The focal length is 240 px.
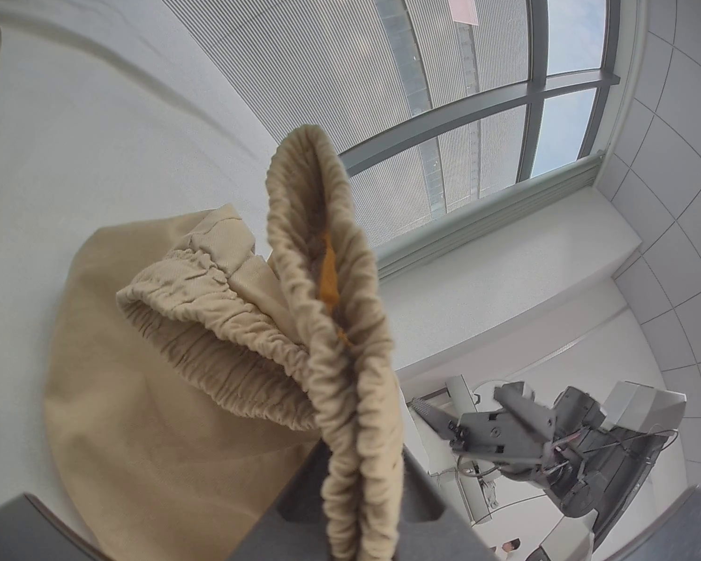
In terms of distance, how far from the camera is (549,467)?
0.547 ft

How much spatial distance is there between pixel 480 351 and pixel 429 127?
6.949 feet

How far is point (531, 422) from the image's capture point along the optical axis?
5.28 inches

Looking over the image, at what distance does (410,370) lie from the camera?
6.622 ft

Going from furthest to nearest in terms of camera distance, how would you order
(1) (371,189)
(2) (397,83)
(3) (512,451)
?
(1) (371,189), (2) (397,83), (3) (512,451)

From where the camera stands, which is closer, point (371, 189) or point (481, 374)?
point (371, 189)

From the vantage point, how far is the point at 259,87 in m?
0.905

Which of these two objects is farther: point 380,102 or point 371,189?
point 371,189

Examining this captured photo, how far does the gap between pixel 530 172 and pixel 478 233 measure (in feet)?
2.463

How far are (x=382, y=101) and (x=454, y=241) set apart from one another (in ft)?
3.989

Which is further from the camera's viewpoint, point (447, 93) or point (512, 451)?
point (447, 93)

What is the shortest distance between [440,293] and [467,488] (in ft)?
5.754

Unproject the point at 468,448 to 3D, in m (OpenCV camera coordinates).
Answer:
(0.122, 0.170, 0.198)

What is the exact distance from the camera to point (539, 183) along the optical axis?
5.313 ft

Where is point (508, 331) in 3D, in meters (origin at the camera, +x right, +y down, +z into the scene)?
(1.564, 0.480, 2.091)

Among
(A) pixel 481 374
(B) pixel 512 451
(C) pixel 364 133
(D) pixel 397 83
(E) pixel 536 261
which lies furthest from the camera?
(A) pixel 481 374

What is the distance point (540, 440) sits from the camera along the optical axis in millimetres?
135

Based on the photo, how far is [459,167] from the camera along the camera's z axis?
1536 millimetres

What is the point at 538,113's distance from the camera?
1.256m

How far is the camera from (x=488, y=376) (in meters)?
2.159

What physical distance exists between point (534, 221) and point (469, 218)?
77.4cm

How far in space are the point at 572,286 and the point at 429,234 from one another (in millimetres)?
1370

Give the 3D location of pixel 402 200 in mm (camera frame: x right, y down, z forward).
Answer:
(354, -558, 1639)
